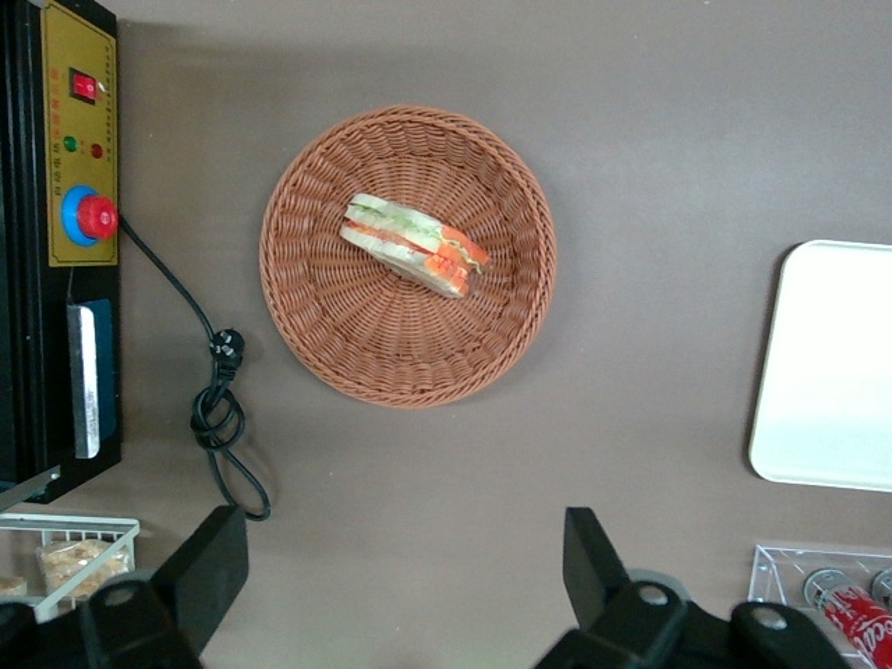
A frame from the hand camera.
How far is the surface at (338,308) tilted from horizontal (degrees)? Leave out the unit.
3

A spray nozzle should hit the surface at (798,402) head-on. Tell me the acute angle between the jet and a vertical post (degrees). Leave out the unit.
0

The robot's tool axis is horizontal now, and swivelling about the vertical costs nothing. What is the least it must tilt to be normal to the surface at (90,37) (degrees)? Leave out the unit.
3

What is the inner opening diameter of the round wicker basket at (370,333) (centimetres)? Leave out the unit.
27.5

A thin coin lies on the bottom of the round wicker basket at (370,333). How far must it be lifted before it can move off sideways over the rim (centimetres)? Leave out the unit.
4.4

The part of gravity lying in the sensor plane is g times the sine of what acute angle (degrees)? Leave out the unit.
9

